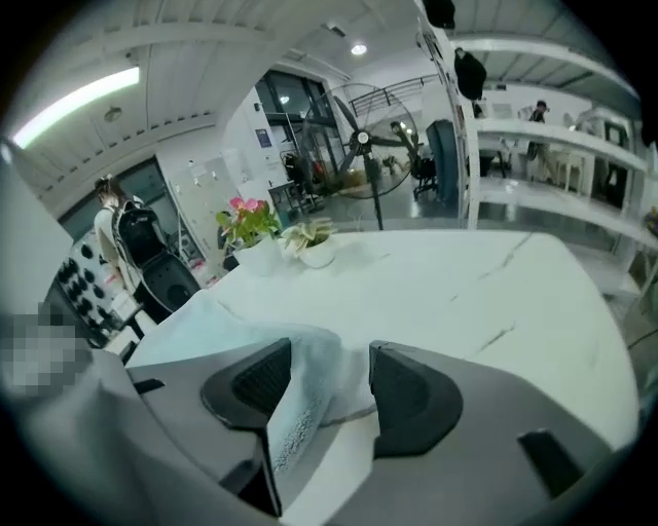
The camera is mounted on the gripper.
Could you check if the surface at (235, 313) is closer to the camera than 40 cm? yes
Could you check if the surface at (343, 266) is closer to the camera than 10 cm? no
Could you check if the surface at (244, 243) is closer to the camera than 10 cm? no
